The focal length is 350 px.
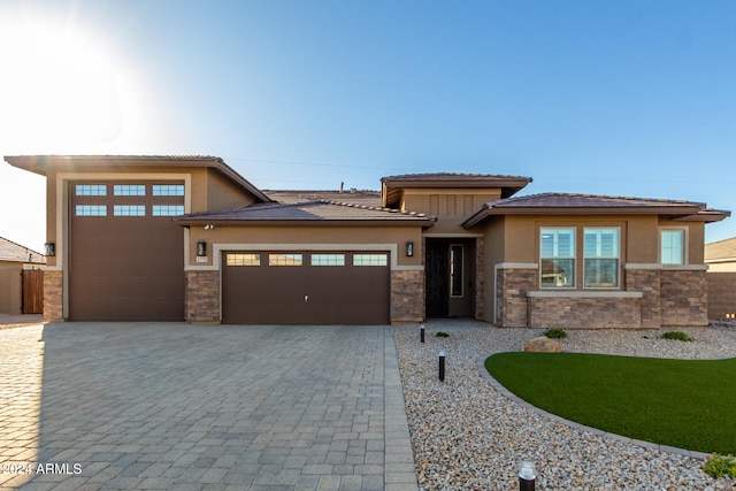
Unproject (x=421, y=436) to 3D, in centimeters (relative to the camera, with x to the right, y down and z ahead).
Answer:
(58, 207, 378)

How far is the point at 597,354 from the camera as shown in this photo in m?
7.43

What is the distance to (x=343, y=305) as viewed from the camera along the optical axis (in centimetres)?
1145

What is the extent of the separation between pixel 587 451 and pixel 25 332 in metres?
14.0

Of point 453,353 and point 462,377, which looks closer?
point 462,377

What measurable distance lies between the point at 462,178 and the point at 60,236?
47.1 ft

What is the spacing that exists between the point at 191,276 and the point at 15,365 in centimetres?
507

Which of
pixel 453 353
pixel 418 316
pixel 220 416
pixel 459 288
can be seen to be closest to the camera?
pixel 220 416

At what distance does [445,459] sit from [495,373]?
122 inches

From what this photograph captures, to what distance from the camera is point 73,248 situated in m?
12.4

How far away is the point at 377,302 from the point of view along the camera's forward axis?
1144 cm

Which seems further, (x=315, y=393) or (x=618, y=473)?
(x=315, y=393)

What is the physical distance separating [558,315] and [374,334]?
17.9 feet

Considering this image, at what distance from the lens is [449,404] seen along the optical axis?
4.69 m

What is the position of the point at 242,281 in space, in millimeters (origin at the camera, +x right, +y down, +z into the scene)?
(-4191, 1186, 11586)

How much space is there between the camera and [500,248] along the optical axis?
10.7 metres

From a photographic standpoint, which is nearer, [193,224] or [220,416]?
[220,416]

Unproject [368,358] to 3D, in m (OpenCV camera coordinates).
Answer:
(0.01, 2.34, 7.23)

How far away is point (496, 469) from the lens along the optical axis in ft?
10.3

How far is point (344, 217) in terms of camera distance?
1129 centimetres

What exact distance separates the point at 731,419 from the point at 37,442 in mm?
7779

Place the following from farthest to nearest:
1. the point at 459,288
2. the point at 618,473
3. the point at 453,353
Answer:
the point at 459,288 > the point at 453,353 > the point at 618,473

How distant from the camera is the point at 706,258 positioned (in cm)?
1862
